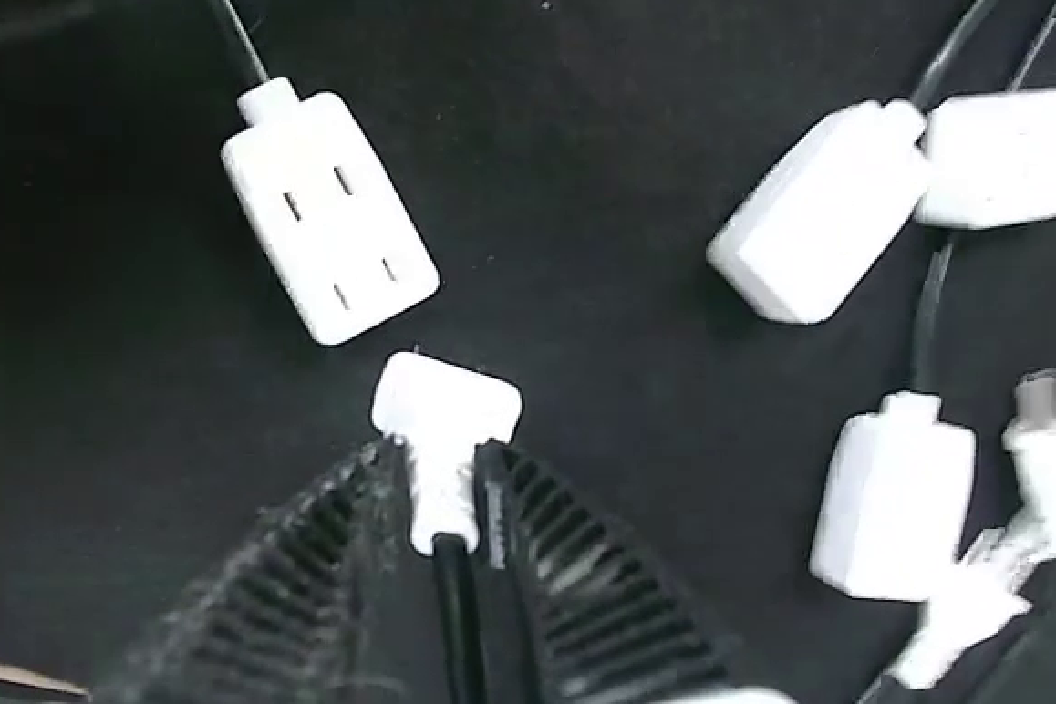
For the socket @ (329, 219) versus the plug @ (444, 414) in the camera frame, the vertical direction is up.
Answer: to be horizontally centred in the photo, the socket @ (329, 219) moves right.
